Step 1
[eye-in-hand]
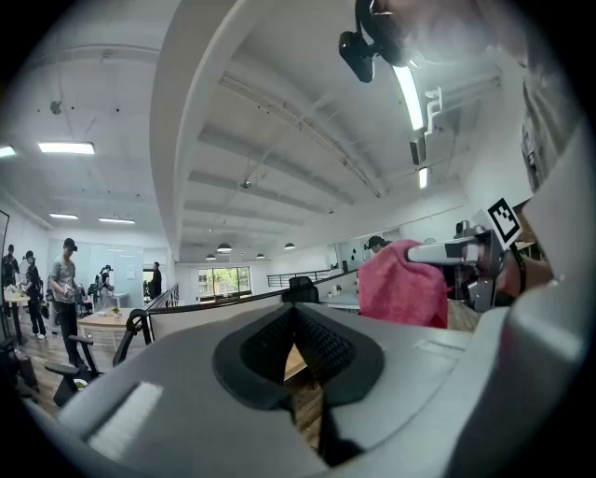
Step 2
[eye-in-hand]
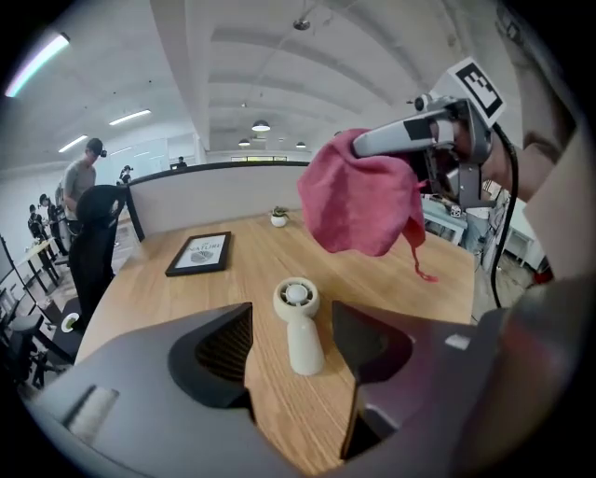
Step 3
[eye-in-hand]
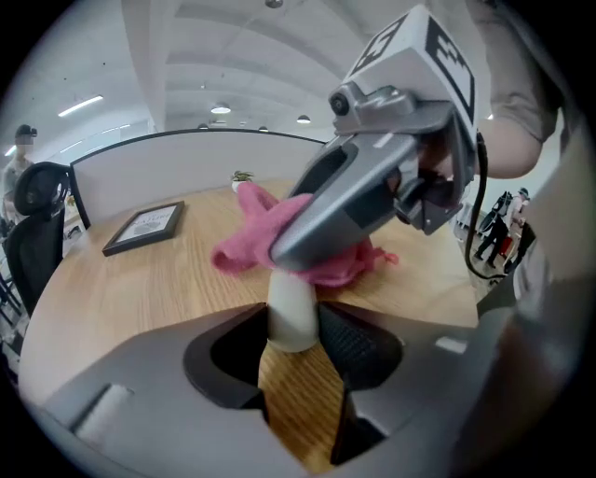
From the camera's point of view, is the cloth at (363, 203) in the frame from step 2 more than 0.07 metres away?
yes

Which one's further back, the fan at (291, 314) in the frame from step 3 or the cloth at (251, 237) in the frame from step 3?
the cloth

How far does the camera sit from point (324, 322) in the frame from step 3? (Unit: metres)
about 0.07 metres

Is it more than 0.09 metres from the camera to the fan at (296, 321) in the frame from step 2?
yes

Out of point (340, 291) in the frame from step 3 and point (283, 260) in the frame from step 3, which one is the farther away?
point (340, 291) in the frame from step 3

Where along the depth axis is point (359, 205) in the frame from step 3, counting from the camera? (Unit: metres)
about 0.07 metres

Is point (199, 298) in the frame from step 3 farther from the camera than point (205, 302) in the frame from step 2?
no

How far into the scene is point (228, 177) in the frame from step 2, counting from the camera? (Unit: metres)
about 0.56 metres

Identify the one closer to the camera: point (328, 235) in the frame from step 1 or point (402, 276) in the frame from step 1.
point (402, 276) in the frame from step 1

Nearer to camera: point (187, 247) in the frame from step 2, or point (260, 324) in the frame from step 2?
point (260, 324) in the frame from step 2

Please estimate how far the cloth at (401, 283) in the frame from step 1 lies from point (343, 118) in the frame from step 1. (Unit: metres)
about 2.81 metres

